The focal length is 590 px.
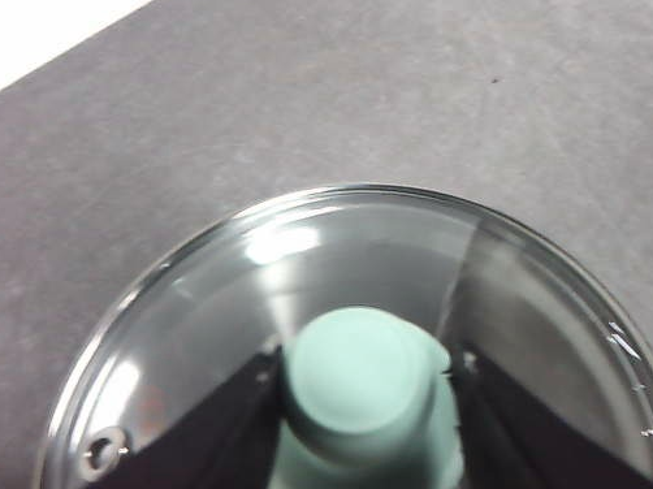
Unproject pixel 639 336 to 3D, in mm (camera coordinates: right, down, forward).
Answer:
(85, 25, 157)

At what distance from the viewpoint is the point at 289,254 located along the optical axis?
0.619 ft

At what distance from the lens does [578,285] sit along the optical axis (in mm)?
169

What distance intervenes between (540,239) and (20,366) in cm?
28.4

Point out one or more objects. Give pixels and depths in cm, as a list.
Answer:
- knob [366,394]: 11.3 cm

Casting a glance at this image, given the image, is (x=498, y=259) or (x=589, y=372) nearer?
(x=589, y=372)

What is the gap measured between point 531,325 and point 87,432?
0.410 ft

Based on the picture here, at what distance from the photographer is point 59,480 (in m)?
0.155

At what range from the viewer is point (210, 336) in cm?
18.0

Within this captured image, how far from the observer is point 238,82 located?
0.447m

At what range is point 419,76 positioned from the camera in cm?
43.6

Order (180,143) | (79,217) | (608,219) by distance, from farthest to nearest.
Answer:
(180,143), (79,217), (608,219)

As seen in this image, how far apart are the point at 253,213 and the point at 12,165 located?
0.299 meters

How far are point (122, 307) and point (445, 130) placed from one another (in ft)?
0.933

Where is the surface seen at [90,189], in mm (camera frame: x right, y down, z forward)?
(-154, -37, 399)

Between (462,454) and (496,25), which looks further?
(496,25)

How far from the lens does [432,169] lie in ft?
1.263

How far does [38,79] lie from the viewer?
1.528ft
